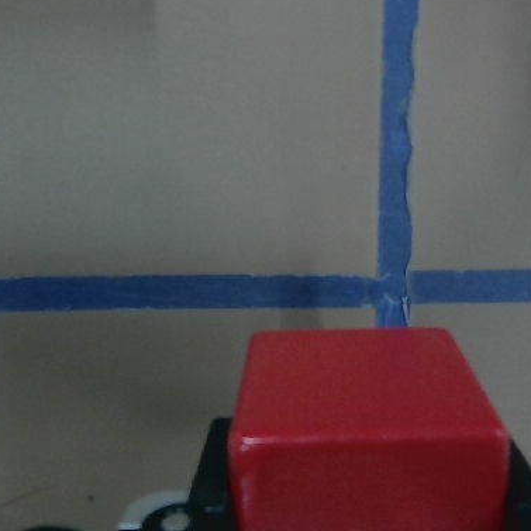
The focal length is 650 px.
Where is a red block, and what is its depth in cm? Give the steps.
Pixel: (369, 437)
Edge pixels: (230, 441), (509, 441)
Size in the image = 509 − 230 = 279 px
True size ≈ 5.2 cm
Distance = focal length × true size ÷ size in the image = 650 × 5.2 ÷ 279 = 12.1 cm
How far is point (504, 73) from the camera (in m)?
0.182
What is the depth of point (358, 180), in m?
0.184
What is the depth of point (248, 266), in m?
0.186
